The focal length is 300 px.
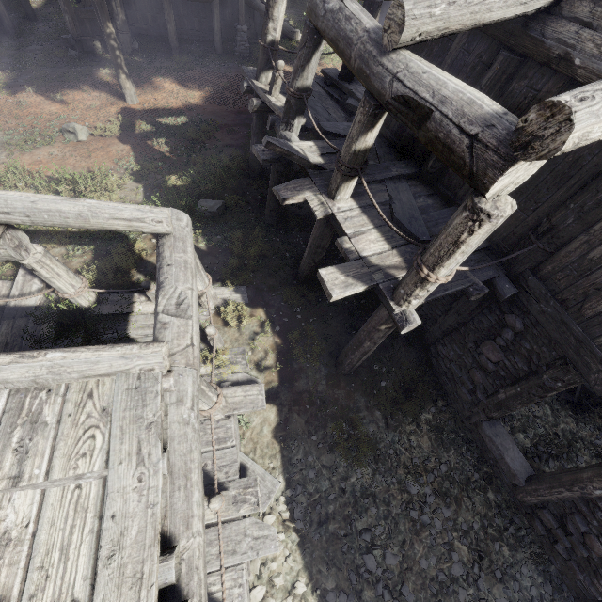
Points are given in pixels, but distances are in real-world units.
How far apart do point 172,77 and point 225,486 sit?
17035mm

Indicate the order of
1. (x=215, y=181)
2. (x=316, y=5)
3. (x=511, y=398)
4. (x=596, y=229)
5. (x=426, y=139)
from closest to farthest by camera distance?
(x=426, y=139)
(x=596, y=229)
(x=316, y=5)
(x=511, y=398)
(x=215, y=181)

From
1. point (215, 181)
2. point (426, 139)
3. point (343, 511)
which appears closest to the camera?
point (426, 139)

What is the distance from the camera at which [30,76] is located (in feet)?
42.5

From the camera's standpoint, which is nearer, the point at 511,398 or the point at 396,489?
the point at 511,398

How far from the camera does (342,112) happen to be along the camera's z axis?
7672 millimetres

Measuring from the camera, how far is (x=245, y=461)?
530cm

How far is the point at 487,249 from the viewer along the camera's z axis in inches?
203

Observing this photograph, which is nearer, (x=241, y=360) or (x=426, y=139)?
(x=426, y=139)

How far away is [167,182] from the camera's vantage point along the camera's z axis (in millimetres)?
9430

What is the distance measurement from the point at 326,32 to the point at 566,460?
9.97 m

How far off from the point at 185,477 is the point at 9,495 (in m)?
1.31

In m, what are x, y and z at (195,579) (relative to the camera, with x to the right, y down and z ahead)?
(-0.91, 2.39, 2.58)

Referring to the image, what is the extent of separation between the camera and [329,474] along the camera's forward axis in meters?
6.08

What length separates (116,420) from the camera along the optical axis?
9.18 feet

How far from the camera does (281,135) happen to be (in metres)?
6.50

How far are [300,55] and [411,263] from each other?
416cm

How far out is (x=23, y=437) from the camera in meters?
2.57

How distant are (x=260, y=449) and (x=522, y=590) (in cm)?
568

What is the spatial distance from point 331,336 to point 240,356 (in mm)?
2043

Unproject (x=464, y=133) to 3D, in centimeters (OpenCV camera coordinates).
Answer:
(154, -158, 283)

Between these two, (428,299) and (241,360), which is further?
(241,360)

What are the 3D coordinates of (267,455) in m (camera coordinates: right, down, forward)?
(-0.66, 3.07, 5.97)
